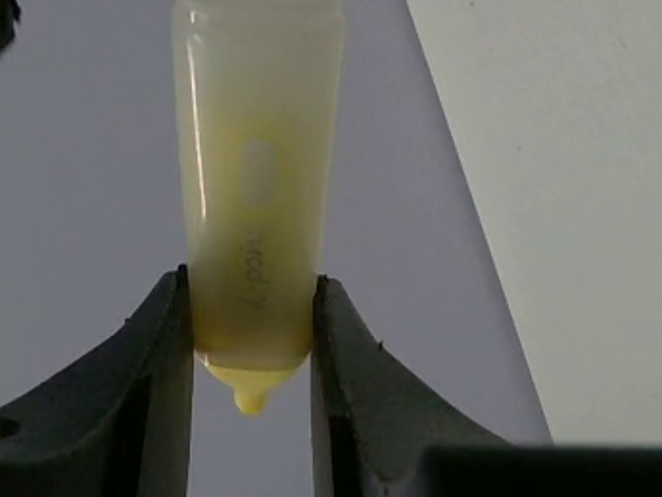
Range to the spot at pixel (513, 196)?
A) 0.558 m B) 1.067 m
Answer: A)
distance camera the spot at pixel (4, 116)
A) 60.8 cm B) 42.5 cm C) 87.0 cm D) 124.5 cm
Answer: A)
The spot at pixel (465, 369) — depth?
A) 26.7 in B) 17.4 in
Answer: A)
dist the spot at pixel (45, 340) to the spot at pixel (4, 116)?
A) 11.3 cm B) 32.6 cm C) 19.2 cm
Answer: C)
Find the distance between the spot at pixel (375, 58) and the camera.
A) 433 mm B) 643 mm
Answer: B)
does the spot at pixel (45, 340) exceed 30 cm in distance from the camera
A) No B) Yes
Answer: B)
